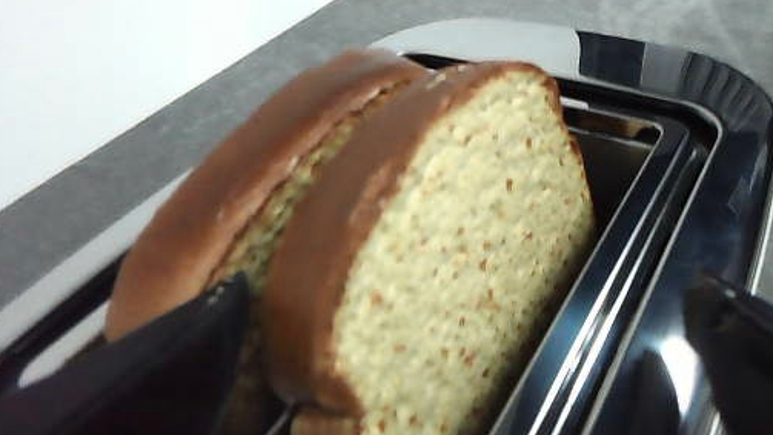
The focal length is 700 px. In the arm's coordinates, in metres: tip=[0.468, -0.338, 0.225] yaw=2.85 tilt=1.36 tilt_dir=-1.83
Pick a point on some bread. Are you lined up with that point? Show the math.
Bread: at (474, 245)
Where the gripper would land if lowered vertically: (485, 396)
Gap right in the image ≈ 0.000 m
Gap up in the image ≈ 0.023 m
Image right, in the arm's axes = (cos(yaw), sin(yaw)) = (cos(2.85), sin(2.85)) = (-0.958, 0.287)
Image up, in the arm's axes = (-sin(yaw), cos(yaw)) = (-0.287, -0.958)
Move = gap right · image right + gap up · image up = 0.000 · (-0.958, 0.287) + 0.023 · (-0.287, -0.958) = (-0.007, -0.022) m
New position = tip + move = (0.468, -0.338) + (-0.007, -0.022) = (0.461, -0.360) m
Distance to move = √((-0.007)² + (-0.022)²) = 0.023 m
Lined up (within 0.02 m)? 0.023 ≥ 0.02, so no
